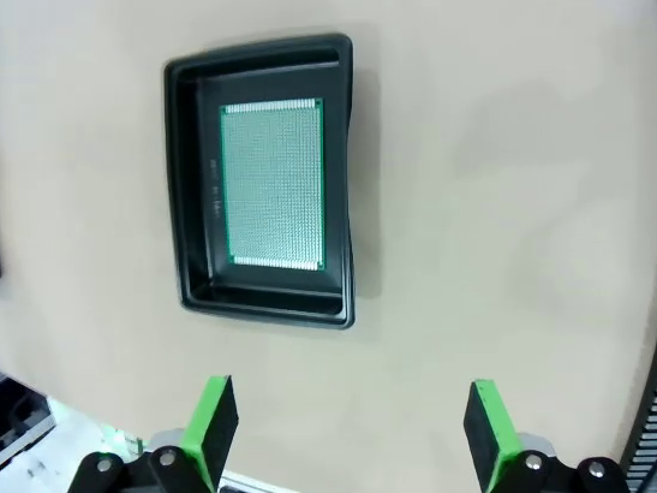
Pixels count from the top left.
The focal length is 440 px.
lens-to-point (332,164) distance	28.7 cm
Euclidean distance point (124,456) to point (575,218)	79.6 cm
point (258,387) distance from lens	35.5 cm
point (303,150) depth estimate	29.2 cm
